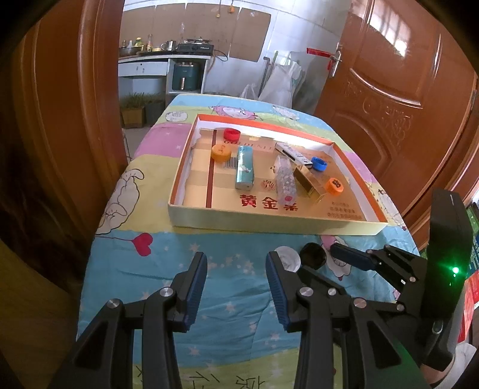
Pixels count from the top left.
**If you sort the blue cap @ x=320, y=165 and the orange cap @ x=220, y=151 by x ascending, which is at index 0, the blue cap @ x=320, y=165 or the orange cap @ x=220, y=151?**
the orange cap

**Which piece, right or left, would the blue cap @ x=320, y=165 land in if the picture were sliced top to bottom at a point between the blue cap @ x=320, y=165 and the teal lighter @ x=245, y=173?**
right

